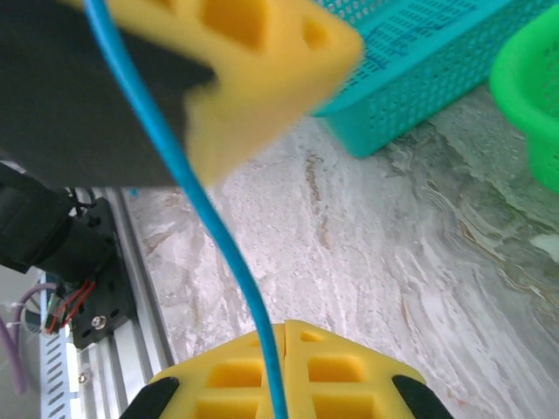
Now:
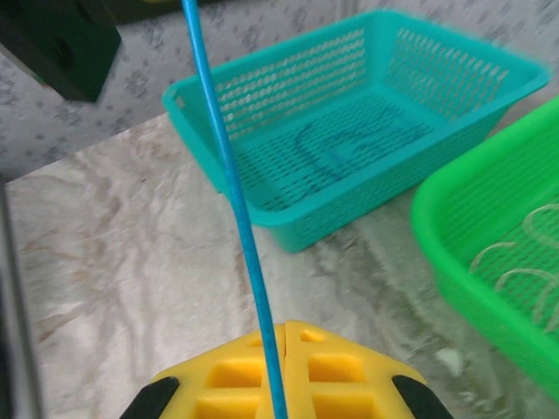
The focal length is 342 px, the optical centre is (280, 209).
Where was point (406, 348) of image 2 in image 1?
[493, 237]
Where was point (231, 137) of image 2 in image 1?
hidden
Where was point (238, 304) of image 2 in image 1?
[310, 210]
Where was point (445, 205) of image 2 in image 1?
[538, 66]
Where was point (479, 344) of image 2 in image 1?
out of view
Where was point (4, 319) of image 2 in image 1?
[120, 240]
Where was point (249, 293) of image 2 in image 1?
[321, 200]
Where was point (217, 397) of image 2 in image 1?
on the gripper
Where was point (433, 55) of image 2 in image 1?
out of view
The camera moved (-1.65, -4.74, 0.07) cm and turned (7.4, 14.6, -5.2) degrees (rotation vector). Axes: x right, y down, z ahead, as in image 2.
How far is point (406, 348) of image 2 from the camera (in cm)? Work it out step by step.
Same point in image 1: (493, 237)
Lens distortion: small
Without the rotation = (493, 237) rotated by (-7.4, -14.6, 5.2) degrees = (385, 291)
Parallax in y = 291 - 348 = -57 px
Pixels from centre = 291 - 209 = 82 px
Depth = (focal length * move down - pixels from centre * move ahead) / parallax = (342 * (-4.74) - 82 * 0.07) / (-57) = (-1621.08 - 5.74) / (-57) = -1626.82 / (-57) = 28.5 cm
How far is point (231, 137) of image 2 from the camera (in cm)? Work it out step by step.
Same point in image 1: hidden, so can't triangulate
Depth by eye ≈ 46.4 cm
